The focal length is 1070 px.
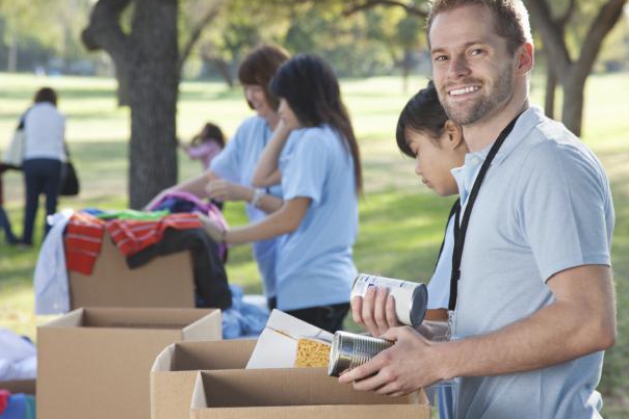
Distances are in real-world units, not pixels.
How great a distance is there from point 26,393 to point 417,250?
28.4 ft

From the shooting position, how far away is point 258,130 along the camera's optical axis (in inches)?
199

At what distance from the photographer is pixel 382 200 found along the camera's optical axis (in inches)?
741

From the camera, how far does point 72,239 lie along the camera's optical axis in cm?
418

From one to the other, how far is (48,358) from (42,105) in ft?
30.6

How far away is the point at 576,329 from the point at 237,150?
138 inches

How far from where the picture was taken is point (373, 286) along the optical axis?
2.10 metres

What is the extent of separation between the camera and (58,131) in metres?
12.1

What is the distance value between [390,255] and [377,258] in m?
0.28

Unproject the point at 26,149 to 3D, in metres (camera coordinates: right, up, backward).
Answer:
(-3.30, 0.69, -12.30)

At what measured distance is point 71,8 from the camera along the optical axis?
7576cm

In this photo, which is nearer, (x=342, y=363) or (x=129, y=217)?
(x=342, y=363)

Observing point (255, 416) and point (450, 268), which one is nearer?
point (255, 416)

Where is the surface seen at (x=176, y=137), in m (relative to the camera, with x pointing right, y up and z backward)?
(-1.11, 0.58, -8.66)

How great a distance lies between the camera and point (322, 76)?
420 centimetres

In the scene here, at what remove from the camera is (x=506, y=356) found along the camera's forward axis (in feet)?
6.28

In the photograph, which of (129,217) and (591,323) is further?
(129,217)

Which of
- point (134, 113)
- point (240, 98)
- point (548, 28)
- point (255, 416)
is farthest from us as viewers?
point (240, 98)

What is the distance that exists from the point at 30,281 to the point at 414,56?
56.7m

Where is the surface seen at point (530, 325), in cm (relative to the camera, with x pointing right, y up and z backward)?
(38, -21, -190)

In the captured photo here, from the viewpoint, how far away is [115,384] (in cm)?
314

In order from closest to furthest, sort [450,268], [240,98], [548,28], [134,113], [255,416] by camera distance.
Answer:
[255,416] < [450,268] < [134,113] < [548,28] < [240,98]

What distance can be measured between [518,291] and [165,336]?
1.35m
